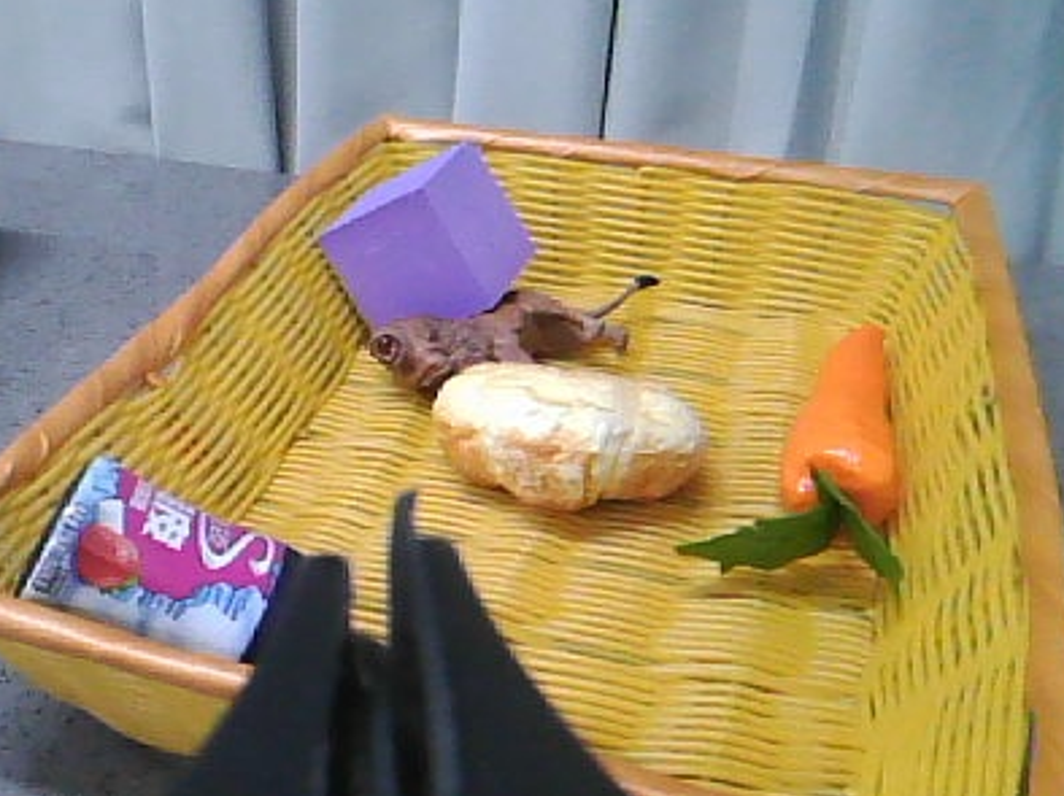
grip width for the purple block @ (425, 238): 3.1 inches.
camera-nearest of the orange carrot @ (843, 430) and the brown root @ (487, 338): The orange carrot.
the pink-and-white carton @ (163, 557) z-depth: 14.0 inches.
the purple block @ (425, 238) observed depth: 21.3 inches.
